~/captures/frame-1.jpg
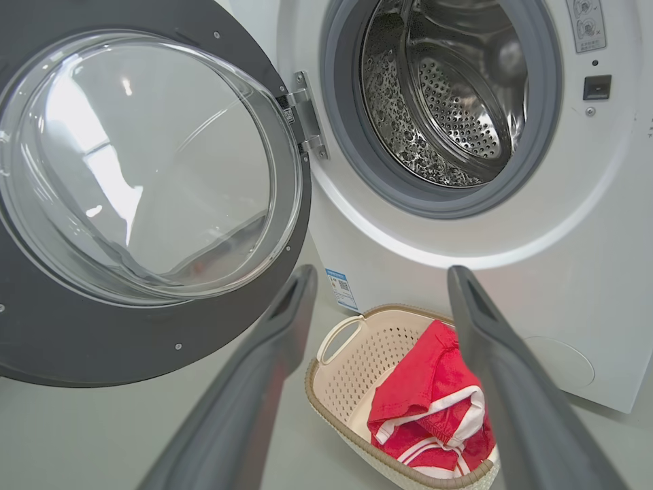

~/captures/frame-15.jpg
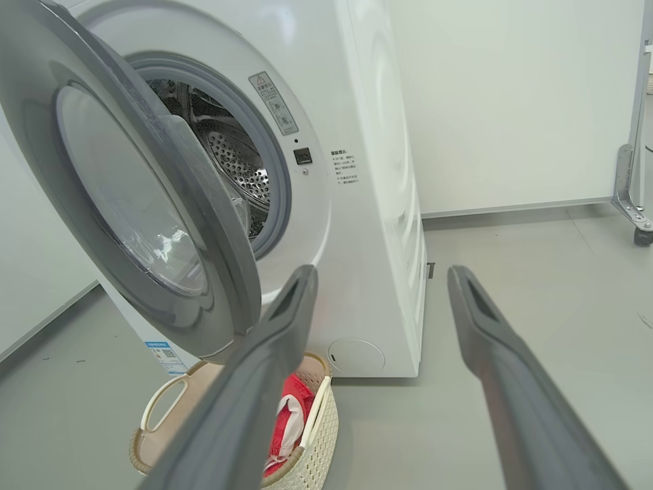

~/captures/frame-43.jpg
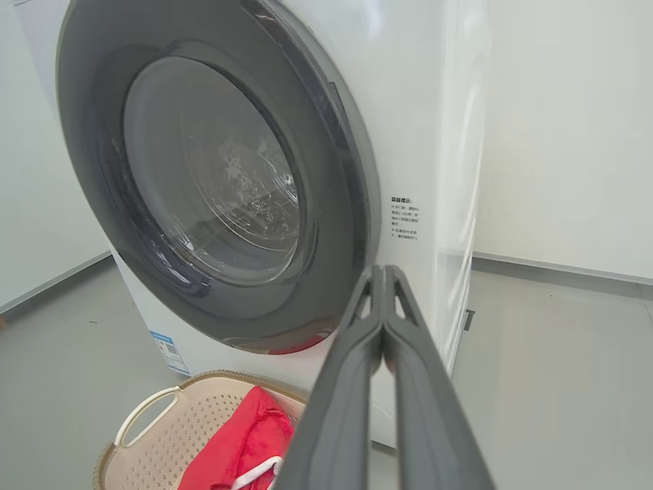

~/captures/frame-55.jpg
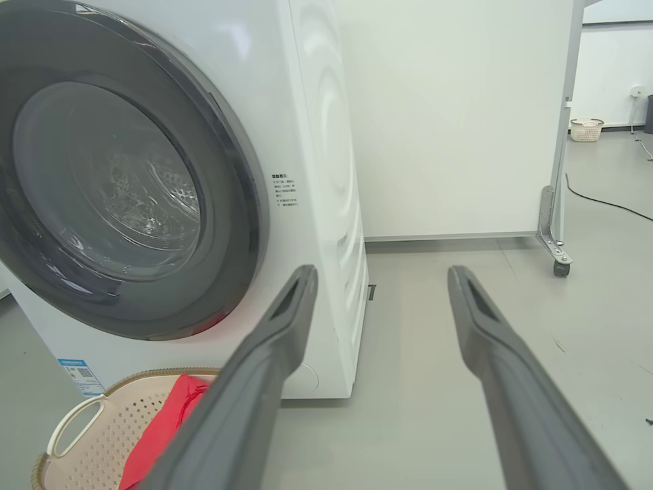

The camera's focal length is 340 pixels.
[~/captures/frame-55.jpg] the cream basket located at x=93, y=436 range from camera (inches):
22.0
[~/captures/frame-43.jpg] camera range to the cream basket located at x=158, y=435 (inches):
21.1
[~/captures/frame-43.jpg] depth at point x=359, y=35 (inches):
11.6
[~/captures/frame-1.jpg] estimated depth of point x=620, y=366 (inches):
15.0
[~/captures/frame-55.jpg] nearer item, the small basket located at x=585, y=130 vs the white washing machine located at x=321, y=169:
white washing machine
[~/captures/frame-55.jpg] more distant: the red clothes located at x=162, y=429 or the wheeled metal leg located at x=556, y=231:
wheeled metal leg
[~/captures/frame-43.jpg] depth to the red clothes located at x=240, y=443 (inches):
18.4
